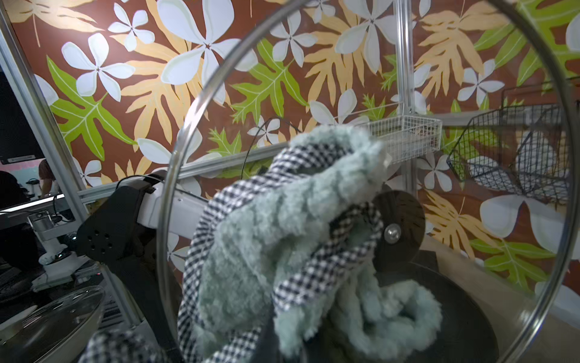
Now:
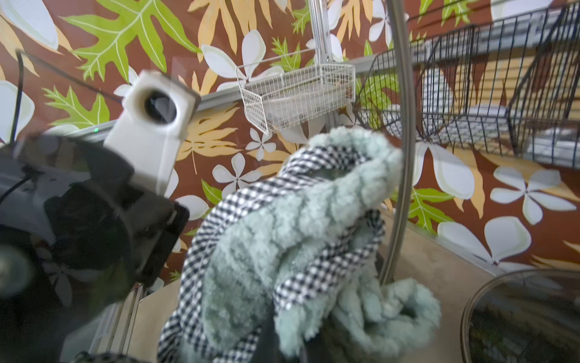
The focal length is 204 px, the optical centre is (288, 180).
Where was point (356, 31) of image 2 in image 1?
[443, 91]
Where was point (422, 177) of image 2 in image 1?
[515, 230]
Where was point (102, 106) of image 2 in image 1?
[238, 141]
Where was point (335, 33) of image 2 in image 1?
[420, 90]
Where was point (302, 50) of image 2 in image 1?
[388, 104]
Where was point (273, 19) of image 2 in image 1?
[366, 80]
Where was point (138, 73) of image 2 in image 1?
[264, 120]
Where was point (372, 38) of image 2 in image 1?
[460, 98]
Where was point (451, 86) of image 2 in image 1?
[554, 149]
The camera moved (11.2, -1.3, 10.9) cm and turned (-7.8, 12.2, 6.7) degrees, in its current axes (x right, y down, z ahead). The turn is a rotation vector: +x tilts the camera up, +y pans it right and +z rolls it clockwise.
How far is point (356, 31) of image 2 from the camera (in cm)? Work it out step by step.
Match in image 1: (443, 91)
Lens distortion: small, but non-square pixels can throw off triangulation
Estimated depth ~ 51.4 cm
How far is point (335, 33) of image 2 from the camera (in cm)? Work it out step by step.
Match in image 1: (420, 90)
Lens distortion: small, but non-square pixels can throw off triangulation
Estimated depth ~ 57.7 cm
